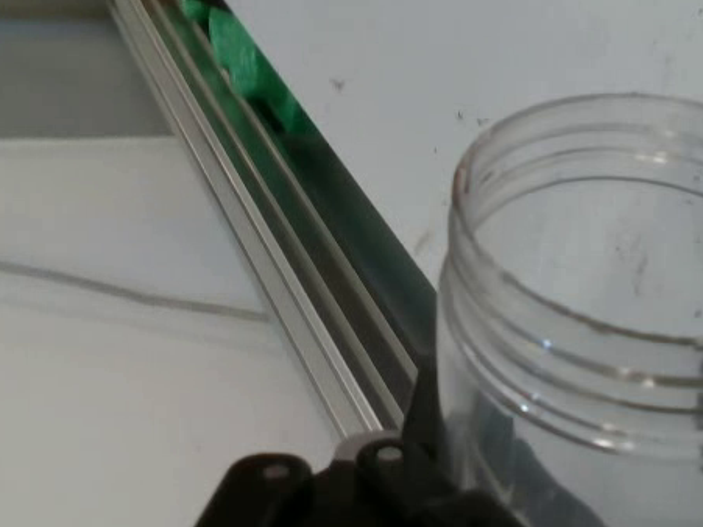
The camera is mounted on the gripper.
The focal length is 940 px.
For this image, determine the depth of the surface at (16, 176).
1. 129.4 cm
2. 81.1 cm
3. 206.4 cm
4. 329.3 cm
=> 2. 81.1 cm
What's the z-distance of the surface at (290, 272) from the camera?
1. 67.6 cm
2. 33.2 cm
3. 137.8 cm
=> 1. 67.6 cm
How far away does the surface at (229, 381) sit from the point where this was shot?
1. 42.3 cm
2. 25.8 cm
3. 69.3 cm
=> 3. 69.3 cm
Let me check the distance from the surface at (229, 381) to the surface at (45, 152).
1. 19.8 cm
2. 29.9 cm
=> 2. 29.9 cm
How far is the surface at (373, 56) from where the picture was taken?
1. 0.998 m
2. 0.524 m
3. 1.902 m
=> 2. 0.524 m
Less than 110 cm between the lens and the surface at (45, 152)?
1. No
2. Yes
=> 2. Yes
